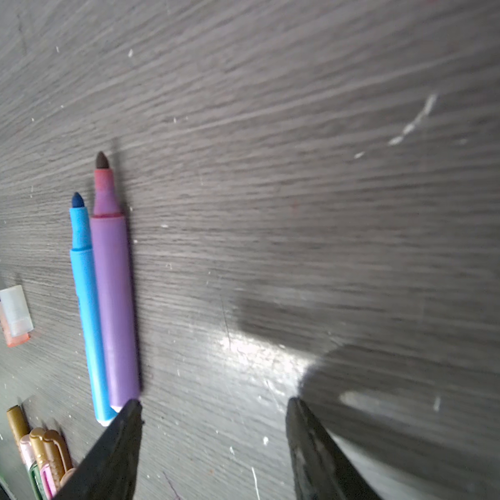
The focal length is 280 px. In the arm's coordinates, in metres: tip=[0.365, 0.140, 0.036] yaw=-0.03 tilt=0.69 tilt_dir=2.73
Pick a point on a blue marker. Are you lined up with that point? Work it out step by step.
Blue marker: at (82, 259)
Spot straight below the gripper: (245, 379)
Gap right in the image ≈ -0.086 m
Gap up in the image ≈ 0.035 m
Image right, in the arm's axes = (cos(yaw), sin(yaw)) = (cos(-0.03), sin(-0.03)) = (1.000, -0.030)
Image up, in the arm's axes = (-sin(yaw), cos(yaw)) = (0.030, 1.000)
Move = gap right × image right + gap up × image up = -0.086 × (1.000, -0.030) + 0.035 × (0.030, 1.000) = (-0.085, 0.038) m
New position = tip + move = (0.365, 0.140) + (-0.085, 0.038) = (0.280, 0.178) m
Length of the move = √((-0.085)² + 0.038²) = 0.093 m
Lined up (within 0.02 m)? 0.093 ≥ 0.02, so no
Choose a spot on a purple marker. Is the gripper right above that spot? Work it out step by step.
Purple marker: at (107, 223)
Spot straight below the gripper: (245, 379)
Gap right in the image ≈ -0.061 m
Gap up in the image ≈ 0.054 m
Image right, in the arm's axes = (cos(yaw), sin(yaw)) = (cos(-0.03), sin(-0.03)) = (1.000, -0.030)
Image up, in the arm's axes = (-sin(yaw), cos(yaw)) = (0.030, 1.000)
Move = gap right × image right + gap up × image up = -0.061 × (1.000, -0.030) + 0.054 × (0.030, 1.000) = (-0.059, 0.056) m
New position = tip + move = (0.365, 0.140) + (-0.059, 0.056) = (0.306, 0.196) m
Length of the move = √((-0.059)² + 0.056²) = 0.081 m
Lined up (within 0.02 m)? 0.081 ≥ 0.02, so no
